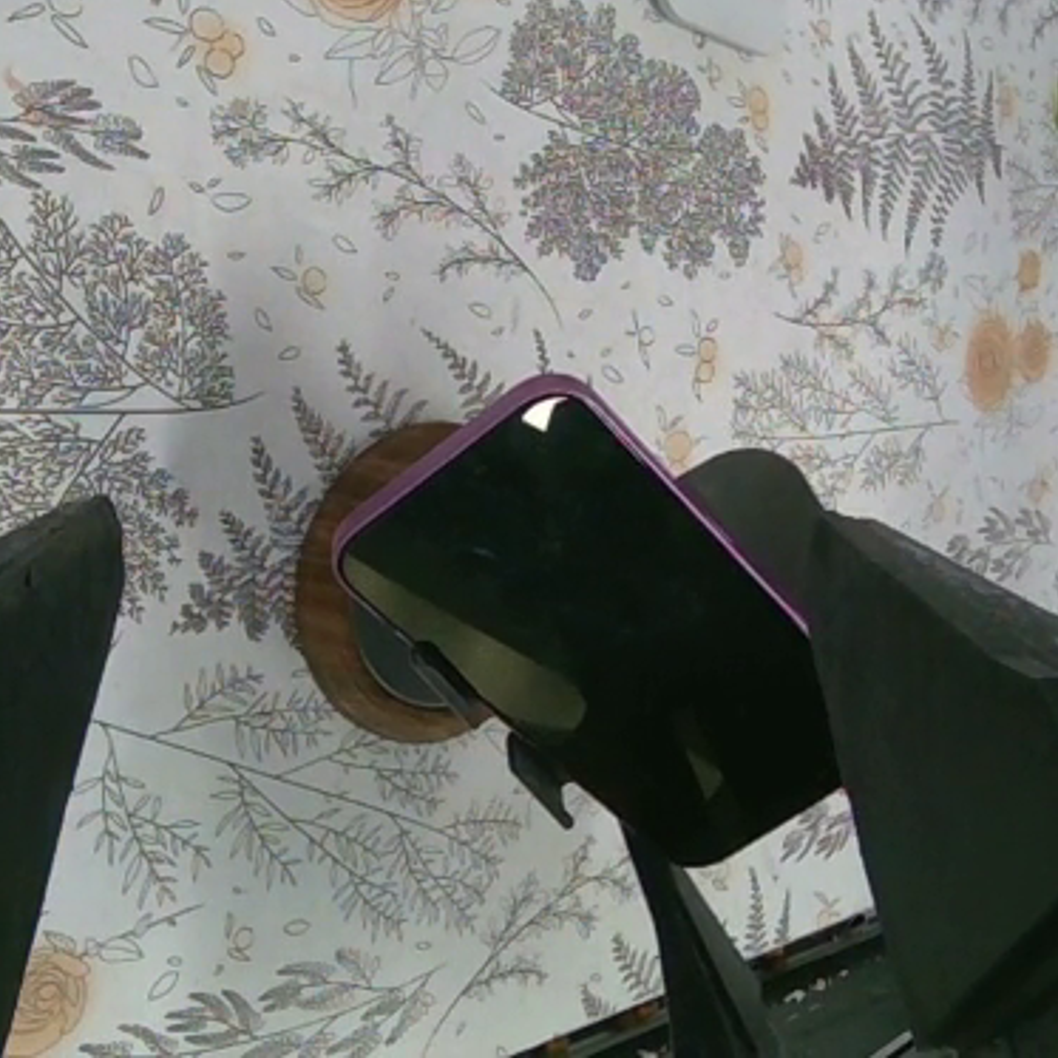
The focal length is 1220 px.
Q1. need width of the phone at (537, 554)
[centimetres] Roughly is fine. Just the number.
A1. 7

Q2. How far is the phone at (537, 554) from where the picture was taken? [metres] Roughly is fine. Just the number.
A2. 0.27

